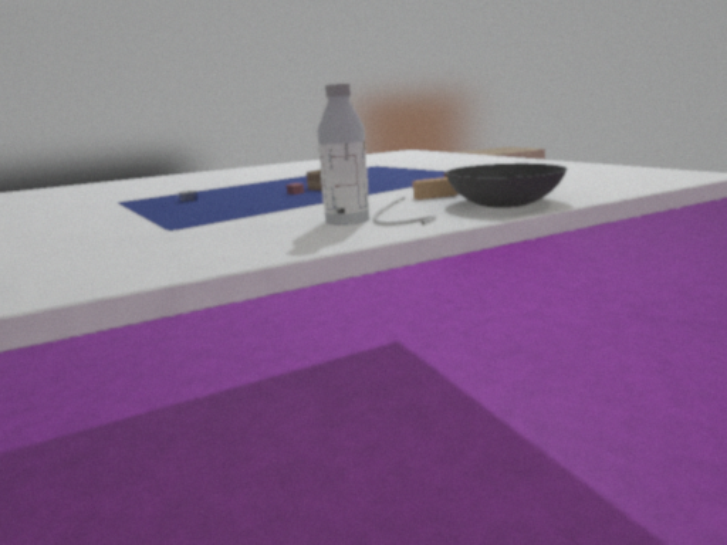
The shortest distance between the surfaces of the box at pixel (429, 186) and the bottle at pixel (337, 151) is 5 in.
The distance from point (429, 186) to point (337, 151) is 8 in.
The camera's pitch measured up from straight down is 72 deg.
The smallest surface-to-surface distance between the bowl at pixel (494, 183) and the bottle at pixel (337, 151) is 5 in.
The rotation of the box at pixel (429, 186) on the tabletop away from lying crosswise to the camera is 15 deg.
